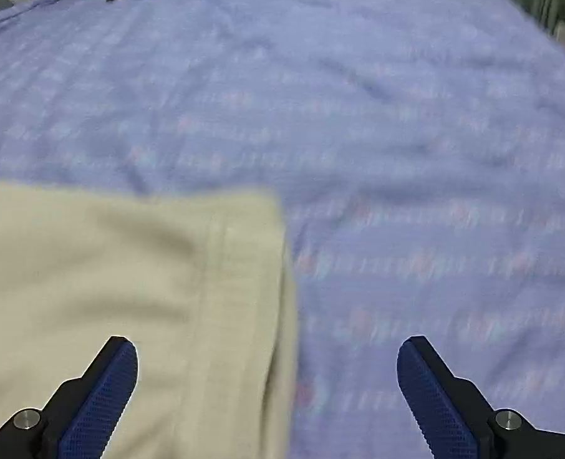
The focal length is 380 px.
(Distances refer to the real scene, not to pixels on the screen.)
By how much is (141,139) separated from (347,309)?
27.2 centimetres

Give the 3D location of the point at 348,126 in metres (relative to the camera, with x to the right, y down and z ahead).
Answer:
(0.067, -0.104, 0.379)

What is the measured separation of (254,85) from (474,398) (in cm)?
41.7

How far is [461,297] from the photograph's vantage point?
0.26 m

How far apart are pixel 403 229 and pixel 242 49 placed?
353 millimetres

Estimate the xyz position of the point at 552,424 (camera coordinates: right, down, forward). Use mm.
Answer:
(187, 133, 191)

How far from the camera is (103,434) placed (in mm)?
80

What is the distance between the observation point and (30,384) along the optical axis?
0.20 meters

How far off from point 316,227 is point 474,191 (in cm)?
15.4

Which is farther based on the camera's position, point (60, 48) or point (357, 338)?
point (60, 48)

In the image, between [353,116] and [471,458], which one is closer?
[471,458]

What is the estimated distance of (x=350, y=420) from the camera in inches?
8.39

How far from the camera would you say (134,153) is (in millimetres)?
367

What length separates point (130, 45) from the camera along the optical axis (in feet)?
1.80

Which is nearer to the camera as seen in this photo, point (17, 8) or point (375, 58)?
point (375, 58)

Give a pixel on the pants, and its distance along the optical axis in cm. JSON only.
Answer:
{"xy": [73, 313], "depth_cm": 23.7}

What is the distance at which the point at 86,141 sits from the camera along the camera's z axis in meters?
0.39

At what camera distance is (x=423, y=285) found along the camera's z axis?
0.884 ft
